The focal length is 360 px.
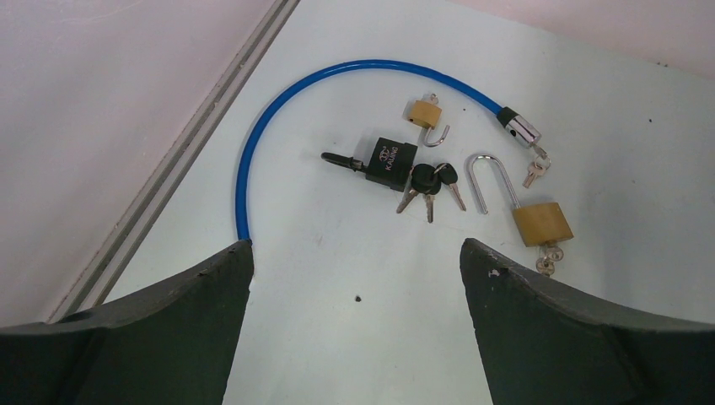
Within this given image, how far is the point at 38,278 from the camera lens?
343mm

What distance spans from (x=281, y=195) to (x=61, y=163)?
20.3 cm

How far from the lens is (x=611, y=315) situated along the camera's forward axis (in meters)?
0.070

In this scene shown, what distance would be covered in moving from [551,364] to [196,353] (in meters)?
0.088

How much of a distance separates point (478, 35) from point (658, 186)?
0.326 meters

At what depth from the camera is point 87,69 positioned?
32.2 centimetres

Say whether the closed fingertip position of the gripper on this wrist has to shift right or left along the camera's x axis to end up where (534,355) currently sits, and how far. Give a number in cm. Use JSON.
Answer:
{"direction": "right", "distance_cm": 4.3}

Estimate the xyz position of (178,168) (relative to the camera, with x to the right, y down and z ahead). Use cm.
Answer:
(-21.9, -4.2, 43.5)

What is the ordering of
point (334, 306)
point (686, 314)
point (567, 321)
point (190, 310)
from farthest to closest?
point (686, 314), point (334, 306), point (190, 310), point (567, 321)

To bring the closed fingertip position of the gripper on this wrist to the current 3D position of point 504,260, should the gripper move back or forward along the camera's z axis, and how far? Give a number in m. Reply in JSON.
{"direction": "back", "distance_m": 0.034}

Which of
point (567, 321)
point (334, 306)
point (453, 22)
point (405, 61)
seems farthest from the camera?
point (453, 22)

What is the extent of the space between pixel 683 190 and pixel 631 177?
0.069m

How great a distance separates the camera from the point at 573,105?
0.514 m

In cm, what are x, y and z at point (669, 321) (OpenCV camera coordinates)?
(5.8, 2.2, 6.7)

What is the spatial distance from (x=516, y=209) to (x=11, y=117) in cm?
47.4

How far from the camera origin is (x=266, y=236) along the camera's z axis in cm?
38.7

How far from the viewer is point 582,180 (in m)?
0.458

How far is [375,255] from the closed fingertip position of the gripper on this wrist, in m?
0.244

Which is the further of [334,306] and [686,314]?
[686,314]

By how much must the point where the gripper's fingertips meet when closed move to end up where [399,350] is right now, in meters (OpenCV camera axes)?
(0.039, 0.124, 0.201)

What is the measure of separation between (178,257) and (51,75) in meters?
0.189

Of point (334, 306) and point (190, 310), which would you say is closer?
point (190, 310)

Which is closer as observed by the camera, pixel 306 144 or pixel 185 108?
pixel 306 144

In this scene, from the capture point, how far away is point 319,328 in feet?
1.155

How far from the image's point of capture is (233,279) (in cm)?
12.6

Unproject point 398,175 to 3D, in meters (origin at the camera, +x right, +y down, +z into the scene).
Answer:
(0.043, -0.031, 0.409)

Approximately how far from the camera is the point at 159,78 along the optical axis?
41.1 centimetres
